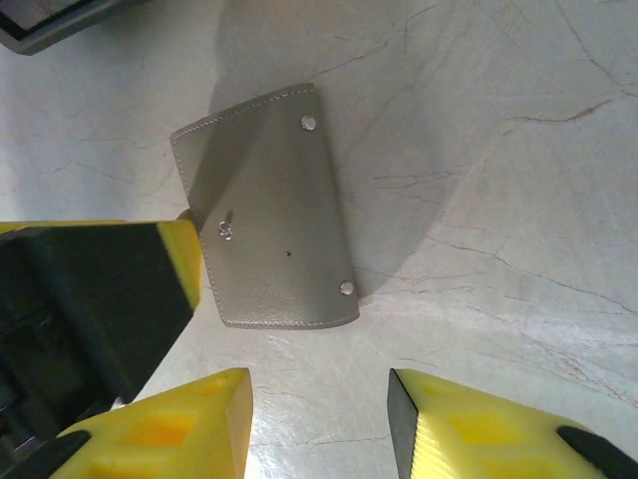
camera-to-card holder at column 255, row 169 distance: 176 mm
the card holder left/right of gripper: left
